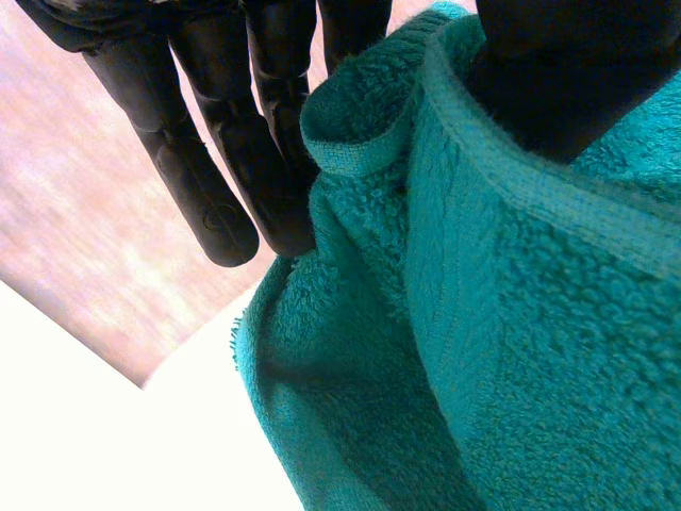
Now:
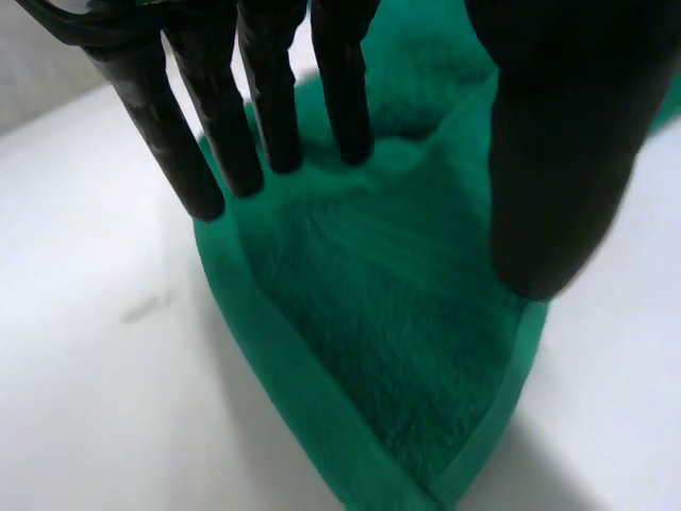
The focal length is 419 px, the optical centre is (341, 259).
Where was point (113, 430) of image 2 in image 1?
out of view
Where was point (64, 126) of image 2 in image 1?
[224, 356]
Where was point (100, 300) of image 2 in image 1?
out of view
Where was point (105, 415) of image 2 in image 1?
out of view
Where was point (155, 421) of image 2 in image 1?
out of view
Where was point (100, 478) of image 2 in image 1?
out of view
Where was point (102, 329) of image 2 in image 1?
out of view
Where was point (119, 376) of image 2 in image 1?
out of view
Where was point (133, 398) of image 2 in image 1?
out of view
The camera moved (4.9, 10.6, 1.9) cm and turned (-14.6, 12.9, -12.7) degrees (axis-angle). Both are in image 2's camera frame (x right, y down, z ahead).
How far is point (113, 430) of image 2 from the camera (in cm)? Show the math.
In image 1: out of view, so can't triangulate
Depth by eye ≈ 16.1 cm
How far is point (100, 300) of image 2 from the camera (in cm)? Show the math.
In image 1: out of view, so can't triangulate
Depth by eye ≈ 21.6 cm
